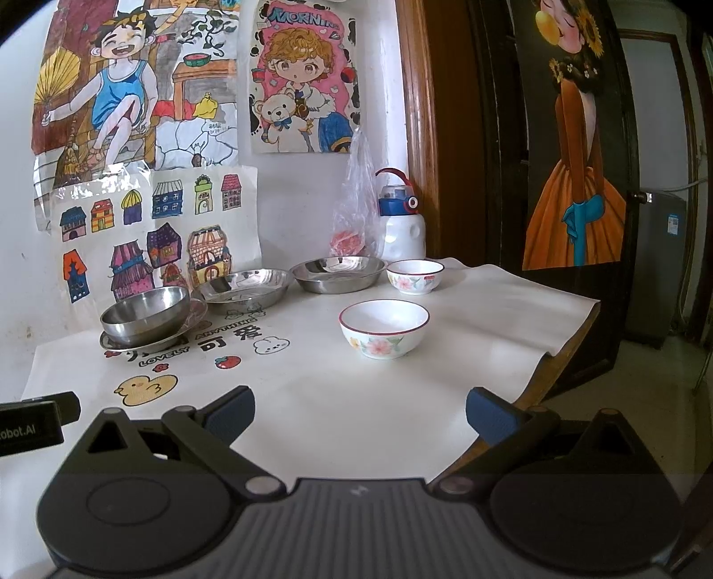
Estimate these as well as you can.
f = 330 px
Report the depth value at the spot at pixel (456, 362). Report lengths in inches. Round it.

12 inches.

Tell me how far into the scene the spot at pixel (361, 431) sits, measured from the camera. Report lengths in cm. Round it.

22 centimetres.

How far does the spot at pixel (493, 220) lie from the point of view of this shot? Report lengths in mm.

799 millimetres.

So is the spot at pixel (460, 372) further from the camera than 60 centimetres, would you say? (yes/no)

No.

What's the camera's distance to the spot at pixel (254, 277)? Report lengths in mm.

518 millimetres.

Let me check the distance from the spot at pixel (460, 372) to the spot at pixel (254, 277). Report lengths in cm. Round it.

37 centimetres.

